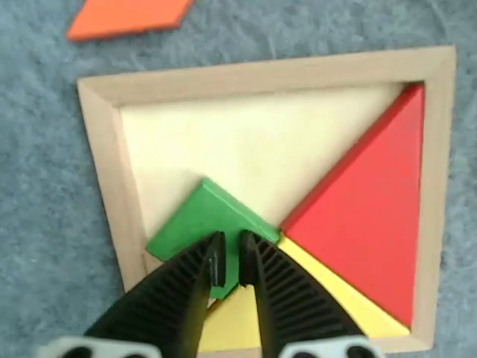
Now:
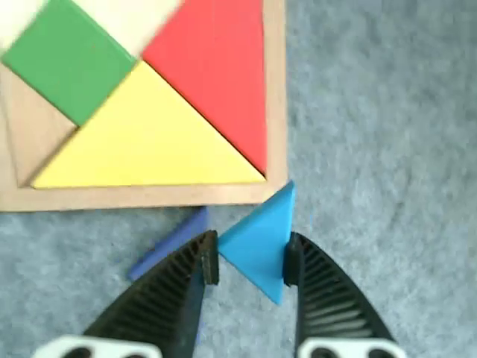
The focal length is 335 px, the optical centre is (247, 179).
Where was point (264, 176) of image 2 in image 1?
[409, 328]
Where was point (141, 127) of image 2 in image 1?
hidden
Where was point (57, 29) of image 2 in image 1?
[199, 217]
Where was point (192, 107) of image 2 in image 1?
[336, 274]
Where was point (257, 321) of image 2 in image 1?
out of view
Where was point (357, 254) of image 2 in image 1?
out of view
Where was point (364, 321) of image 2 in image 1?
on the gripper
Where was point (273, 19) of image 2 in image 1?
[431, 178]
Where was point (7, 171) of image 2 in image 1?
hidden
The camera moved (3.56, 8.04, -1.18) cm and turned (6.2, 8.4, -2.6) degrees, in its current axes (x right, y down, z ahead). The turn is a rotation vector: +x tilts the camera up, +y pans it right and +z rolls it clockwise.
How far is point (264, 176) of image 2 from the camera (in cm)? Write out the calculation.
Match in image 1: (409, 328)
Lens distortion: small
With the camera's turn undone = (409, 328) rotated by (-6.2, -8.4, 2.6) degrees = (352, 370)
Shift in y = 370 - 176 = 194 px
Pixels from centre = 370 - 179 = 191 px
Depth = (focal length * move down - pixels from centre * move ahead) / shift = (335 * 8.04 - 191 * (-1.18)) / 194 = (2693.4 - (-225.38)) / 194 = 2918.78 / 194 = 15.0 cm
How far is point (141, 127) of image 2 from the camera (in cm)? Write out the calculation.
Match in image 1: hidden, so can't triangulate
Depth by eye: about 13.6 cm
